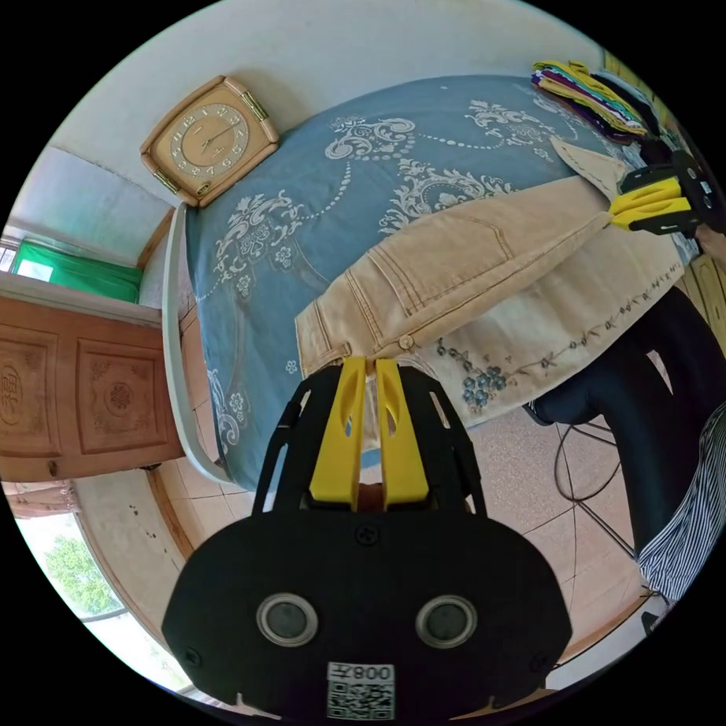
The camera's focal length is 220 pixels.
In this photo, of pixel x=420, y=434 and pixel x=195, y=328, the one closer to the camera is pixel x=420, y=434.
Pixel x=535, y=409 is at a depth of 24.4 inches.
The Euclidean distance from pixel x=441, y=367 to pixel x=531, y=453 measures 30.1 inches.
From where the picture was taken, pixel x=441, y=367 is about 11.4 inches away.
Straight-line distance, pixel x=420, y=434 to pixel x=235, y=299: 19.6 inches.
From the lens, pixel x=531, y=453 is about 26.6 inches away.
